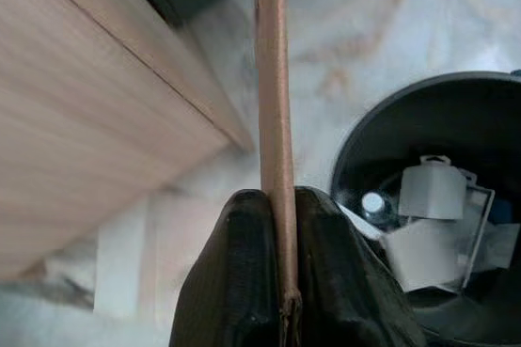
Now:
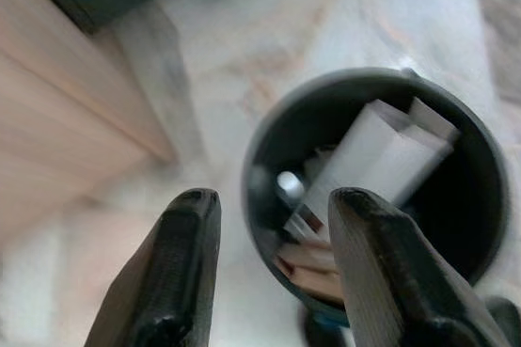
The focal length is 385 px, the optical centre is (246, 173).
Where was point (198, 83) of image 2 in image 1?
hidden
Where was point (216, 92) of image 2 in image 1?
[292, 81]
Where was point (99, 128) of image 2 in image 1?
[185, 112]
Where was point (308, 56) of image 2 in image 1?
[388, 40]
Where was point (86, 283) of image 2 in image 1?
[169, 266]
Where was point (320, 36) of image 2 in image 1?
[400, 18]
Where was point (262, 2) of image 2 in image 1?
out of view
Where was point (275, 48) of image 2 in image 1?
[351, 34]
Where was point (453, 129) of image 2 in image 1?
out of view
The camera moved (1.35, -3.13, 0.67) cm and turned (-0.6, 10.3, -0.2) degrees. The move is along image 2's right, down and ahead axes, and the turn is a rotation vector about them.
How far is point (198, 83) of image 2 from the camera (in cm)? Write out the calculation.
In image 1: hidden, so can't triangulate
Depth by eye ≈ 77.7 cm
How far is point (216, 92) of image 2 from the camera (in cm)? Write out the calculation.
In image 1: (292, 81)
Lens distortion: small
Corrected for the turn = (292, 81) rotated by (0.6, -10.3, 0.2) degrees = (223, 77)
Disparity in y = 77 − 92 = -15 px
Pixels from centre = 77 − 173 = -96 px
Depth = (focal length × move down − pixels from centre × move ahead) ÷ disparity = (385 × (-3.13) − (-96) × 0.67) ÷ (-15) = (-1205.05 − (-64.32)) ÷ (-15) = -1140.73 ÷ (-15) = 76.0 cm
